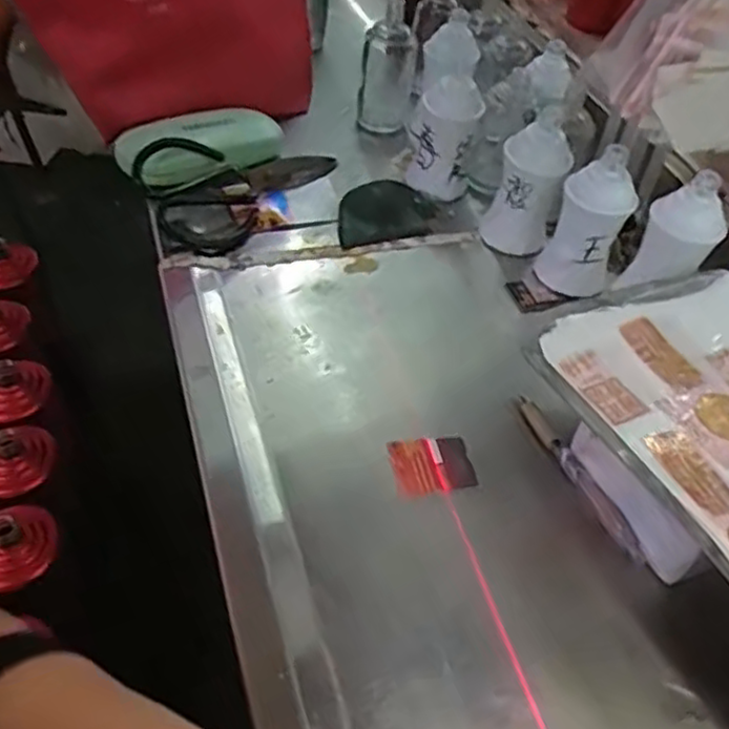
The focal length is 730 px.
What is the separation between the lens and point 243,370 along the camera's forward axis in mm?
505

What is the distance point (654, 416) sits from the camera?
45.0cm

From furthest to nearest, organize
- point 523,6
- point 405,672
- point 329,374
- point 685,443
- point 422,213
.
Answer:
point 523,6
point 422,213
point 329,374
point 685,443
point 405,672

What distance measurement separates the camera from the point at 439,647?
38.8 cm

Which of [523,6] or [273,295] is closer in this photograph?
[273,295]

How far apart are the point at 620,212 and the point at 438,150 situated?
7.07 inches

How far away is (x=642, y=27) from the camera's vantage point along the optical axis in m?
0.453

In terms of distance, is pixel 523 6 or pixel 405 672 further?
pixel 523 6

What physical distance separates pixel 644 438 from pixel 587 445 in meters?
0.043

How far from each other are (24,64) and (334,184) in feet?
3.992

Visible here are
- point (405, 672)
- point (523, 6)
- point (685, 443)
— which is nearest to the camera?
point (405, 672)

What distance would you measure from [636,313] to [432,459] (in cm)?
17.5

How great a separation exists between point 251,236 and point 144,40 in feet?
0.694

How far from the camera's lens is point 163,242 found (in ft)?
1.895

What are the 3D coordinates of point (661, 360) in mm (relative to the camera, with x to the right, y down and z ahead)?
(196, -2, 484)

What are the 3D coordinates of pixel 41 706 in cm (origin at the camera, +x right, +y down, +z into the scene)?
(-11.3, 11.9, 25.6)

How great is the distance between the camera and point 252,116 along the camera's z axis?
0.677 metres

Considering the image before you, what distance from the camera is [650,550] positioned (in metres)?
0.425

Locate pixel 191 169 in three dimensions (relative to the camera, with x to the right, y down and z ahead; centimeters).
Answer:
(-14.4, -16.3, 61.3)

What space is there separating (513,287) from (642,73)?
18.5 cm

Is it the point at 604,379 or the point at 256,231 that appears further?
the point at 256,231

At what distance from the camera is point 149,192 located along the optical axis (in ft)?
1.926

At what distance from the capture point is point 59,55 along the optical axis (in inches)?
27.06
